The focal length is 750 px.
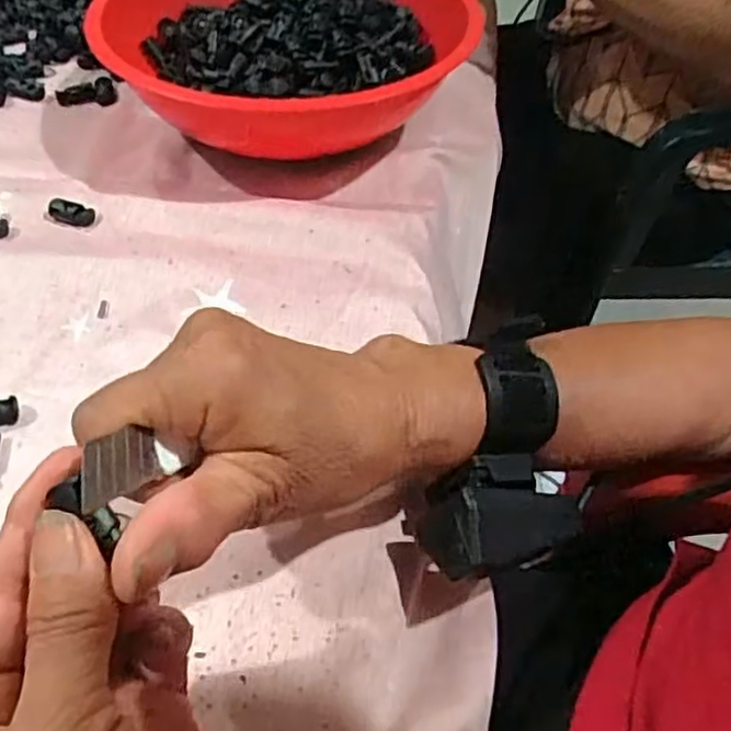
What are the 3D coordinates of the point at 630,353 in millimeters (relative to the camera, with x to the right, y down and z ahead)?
(117, -6, 337)

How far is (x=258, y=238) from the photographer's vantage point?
434mm

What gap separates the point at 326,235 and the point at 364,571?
0.675ft

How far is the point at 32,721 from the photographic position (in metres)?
0.166

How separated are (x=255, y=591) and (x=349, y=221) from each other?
8.89 inches

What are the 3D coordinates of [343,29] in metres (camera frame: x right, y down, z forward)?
(-0.015, -0.222, 0.487)

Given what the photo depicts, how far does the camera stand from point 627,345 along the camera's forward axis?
0.343 meters

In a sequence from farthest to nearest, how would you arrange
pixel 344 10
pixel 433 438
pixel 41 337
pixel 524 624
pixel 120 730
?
1. pixel 344 10
2. pixel 41 337
3. pixel 524 624
4. pixel 433 438
5. pixel 120 730

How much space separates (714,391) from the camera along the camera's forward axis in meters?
0.334

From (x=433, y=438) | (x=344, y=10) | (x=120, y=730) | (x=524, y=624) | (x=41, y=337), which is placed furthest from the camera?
(x=344, y=10)

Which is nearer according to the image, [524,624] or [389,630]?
[389,630]

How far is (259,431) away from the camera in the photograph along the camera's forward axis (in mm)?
234

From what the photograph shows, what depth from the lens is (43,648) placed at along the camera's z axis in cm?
18.0

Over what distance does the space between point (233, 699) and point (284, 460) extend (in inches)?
3.91

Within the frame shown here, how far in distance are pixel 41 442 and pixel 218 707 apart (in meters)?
0.149

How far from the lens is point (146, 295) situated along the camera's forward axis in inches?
15.89

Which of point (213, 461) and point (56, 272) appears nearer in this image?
point (213, 461)

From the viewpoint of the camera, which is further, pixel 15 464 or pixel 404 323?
pixel 404 323

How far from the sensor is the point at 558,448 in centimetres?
32.0

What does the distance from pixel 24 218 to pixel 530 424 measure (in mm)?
325

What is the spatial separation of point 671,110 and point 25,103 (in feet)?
1.671

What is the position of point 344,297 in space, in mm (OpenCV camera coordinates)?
(-12, -37, 410)

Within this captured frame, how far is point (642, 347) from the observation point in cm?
34.3
